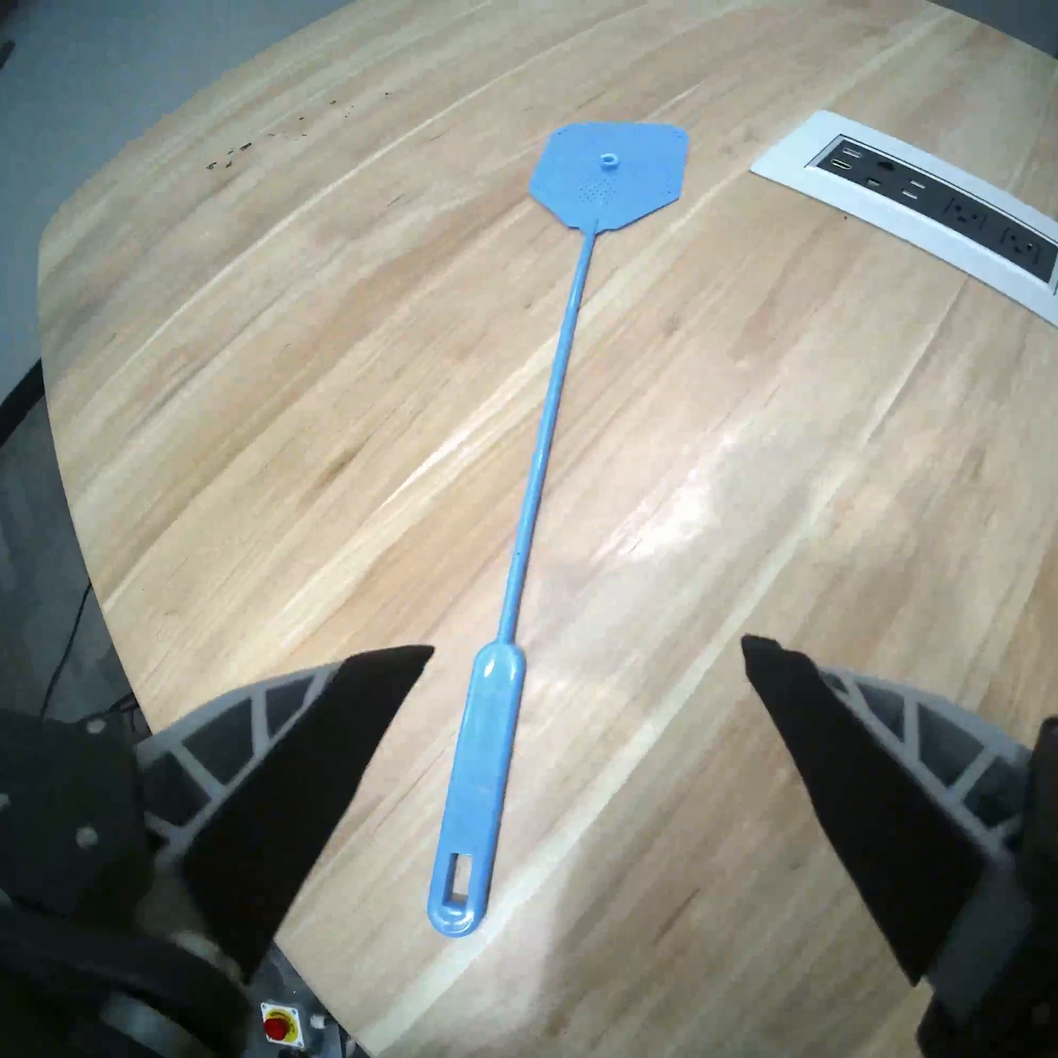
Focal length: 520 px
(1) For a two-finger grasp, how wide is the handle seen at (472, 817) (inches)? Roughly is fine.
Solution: Best guess: 1 inch.
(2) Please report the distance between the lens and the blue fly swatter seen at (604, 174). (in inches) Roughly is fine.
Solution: Around 14 inches.
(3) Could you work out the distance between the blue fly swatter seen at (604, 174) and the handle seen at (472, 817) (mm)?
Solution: About 393 millimetres, straight-line.
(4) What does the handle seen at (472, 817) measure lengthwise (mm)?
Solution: around 117 millimetres
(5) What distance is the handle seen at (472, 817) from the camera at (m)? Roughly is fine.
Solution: 0.19 metres, roughly.
